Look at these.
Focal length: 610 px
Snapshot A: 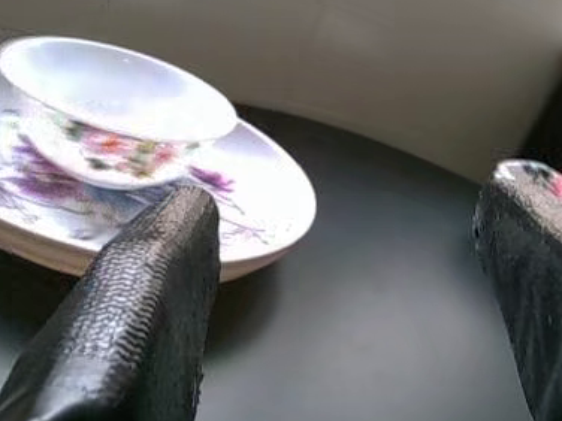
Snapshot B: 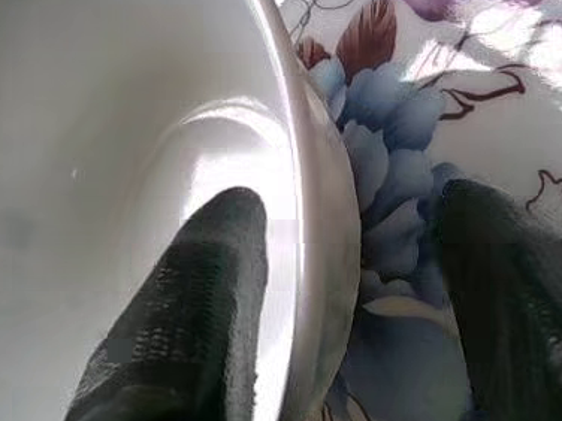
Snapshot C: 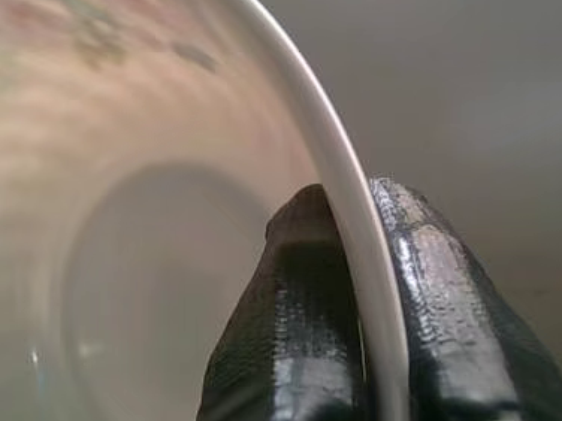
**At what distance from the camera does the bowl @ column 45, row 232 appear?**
about 6.2in

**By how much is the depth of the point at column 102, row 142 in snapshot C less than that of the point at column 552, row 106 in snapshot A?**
25.2in

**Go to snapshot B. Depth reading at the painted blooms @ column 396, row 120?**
about 4.9in

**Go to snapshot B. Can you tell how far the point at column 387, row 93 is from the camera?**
about 5.0in

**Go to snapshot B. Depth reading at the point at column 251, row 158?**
about 5.5in

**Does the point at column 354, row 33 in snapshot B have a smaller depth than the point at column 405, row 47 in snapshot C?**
yes

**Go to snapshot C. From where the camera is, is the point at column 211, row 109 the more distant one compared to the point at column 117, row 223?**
no

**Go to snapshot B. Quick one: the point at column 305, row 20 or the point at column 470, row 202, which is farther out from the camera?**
the point at column 305, row 20

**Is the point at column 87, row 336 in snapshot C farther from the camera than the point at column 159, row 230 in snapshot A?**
yes

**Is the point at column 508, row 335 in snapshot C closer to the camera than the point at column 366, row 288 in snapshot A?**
yes

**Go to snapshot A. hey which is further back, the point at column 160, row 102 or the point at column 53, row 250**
the point at column 160, row 102

